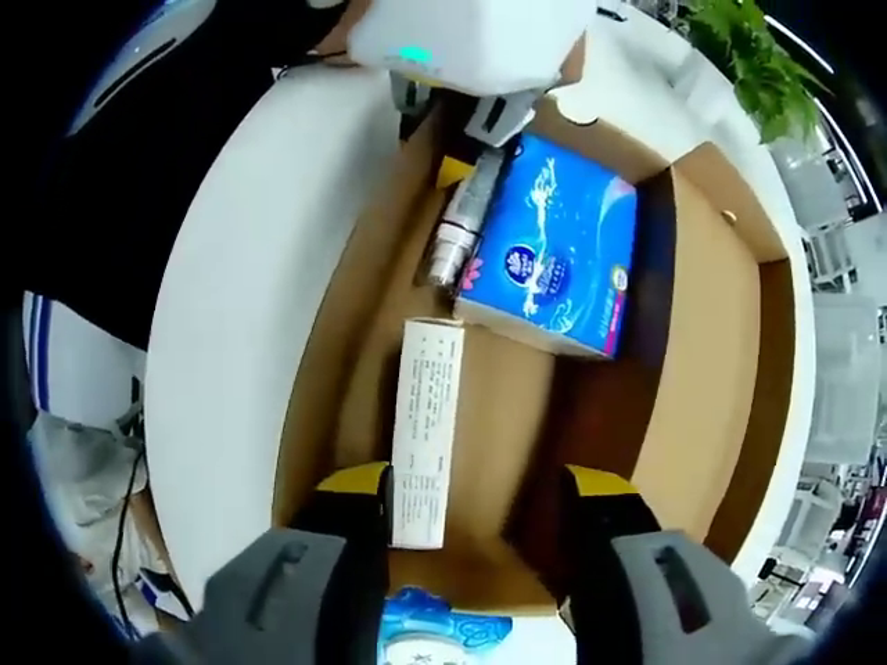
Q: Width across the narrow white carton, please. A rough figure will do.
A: 1 inch or so.
